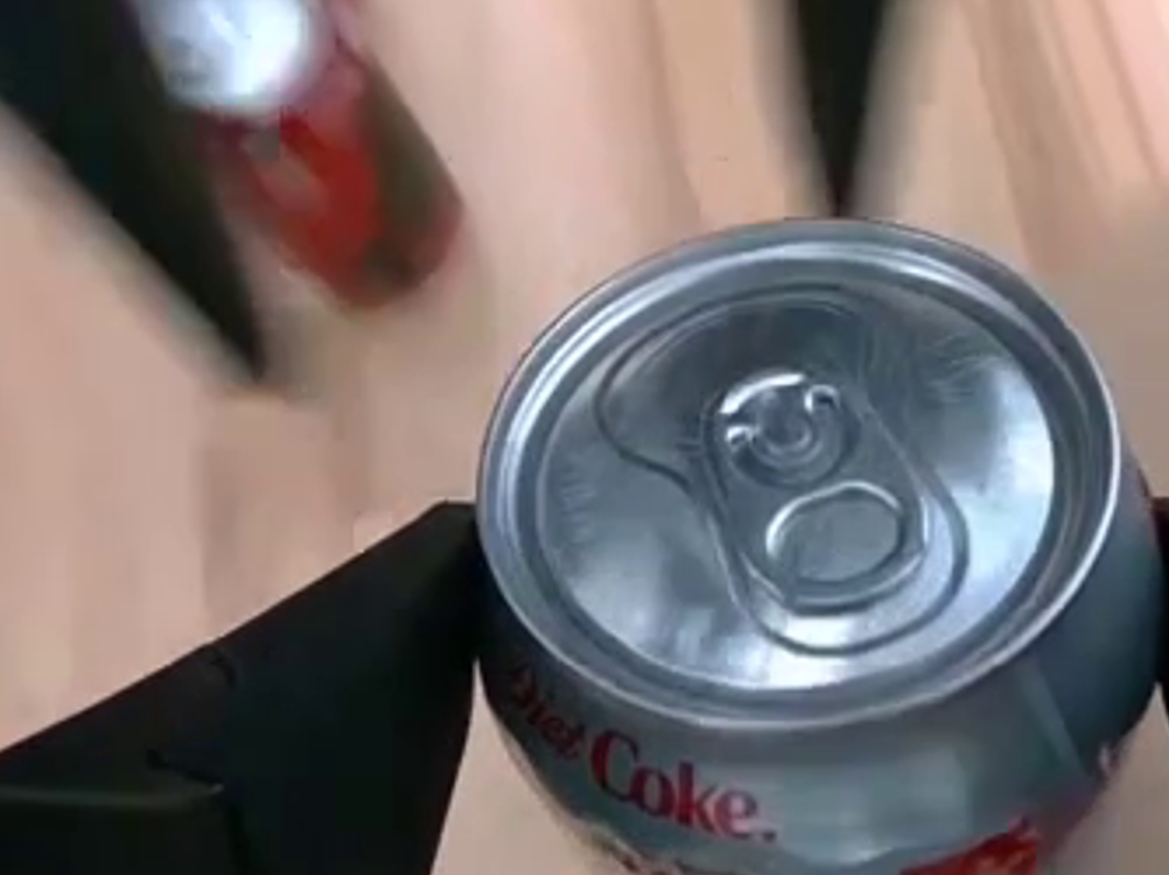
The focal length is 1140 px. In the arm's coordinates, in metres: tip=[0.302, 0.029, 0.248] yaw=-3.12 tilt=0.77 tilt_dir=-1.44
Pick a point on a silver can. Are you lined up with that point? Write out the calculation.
Silver can: pixel (817, 554)
Going straight down, the gripper lands at: (826, 544)
Error right in the image ≈ 0.000 m
Error up in the image ≈ -0.006 m
Image right, in the arm's axes = (cos(yaw), sin(yaw)) = (cos(-3.12), sin(-3.12)) = (-1.000, -0.022)
Image up, in the arm's axes = (-sin(yaw), cos(yaw)) = (0.022, -1.000)
Move = error right × image right + error up × image up = 0.000 × (-1.000, -0.022) + (-0.006) × (0.022, -1.000) = (0.000, 0.006) m
New position = tip + move = (0.302, 0.029) + (0.000, 0.006) = (0.302, 0.035) m
Distance to move = √(0.000² + 0.006²) = 0.006 m
Lined up (within 0.02 m)? 0.006 < 0.02, so yes
